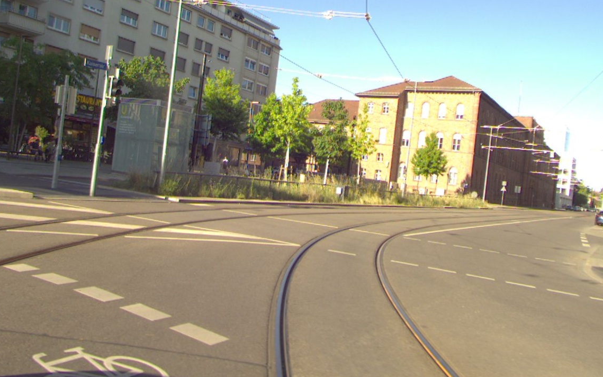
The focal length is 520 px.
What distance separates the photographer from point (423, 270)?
393 inches

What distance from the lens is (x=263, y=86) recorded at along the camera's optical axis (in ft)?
239

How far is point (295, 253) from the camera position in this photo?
10.2m

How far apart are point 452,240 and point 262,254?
9527 millimetres

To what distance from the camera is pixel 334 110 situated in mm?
53847

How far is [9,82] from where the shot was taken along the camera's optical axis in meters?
30.5

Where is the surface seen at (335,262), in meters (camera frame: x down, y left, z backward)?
(1.29, -0.62, -9.66)

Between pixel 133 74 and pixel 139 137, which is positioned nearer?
pixel 139 137

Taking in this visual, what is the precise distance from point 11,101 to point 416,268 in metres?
28.8

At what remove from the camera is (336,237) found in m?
13.8

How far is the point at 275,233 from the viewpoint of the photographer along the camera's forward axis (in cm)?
1288

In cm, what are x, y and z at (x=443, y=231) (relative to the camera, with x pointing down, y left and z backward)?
(158, -547, -2049)

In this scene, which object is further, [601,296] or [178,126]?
[178,126]

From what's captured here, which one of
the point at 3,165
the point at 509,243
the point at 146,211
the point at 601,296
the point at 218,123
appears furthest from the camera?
the point at 218,123

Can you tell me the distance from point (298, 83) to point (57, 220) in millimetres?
18109

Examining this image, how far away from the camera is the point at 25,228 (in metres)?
9.16

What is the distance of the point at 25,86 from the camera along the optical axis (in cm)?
3037

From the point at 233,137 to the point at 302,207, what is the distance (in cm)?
1761

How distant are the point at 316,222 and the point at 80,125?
36.2 metres

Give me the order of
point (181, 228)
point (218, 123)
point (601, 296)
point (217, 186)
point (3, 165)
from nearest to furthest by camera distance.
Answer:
point (601, 296) → point (181, 228) → point (217, 186) → point (3, 165) → point (218, 123)

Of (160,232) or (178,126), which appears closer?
(160,232)

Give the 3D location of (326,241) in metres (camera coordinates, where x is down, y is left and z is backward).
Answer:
(1.23, -0.58, -12.70)

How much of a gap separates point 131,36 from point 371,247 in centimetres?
4746
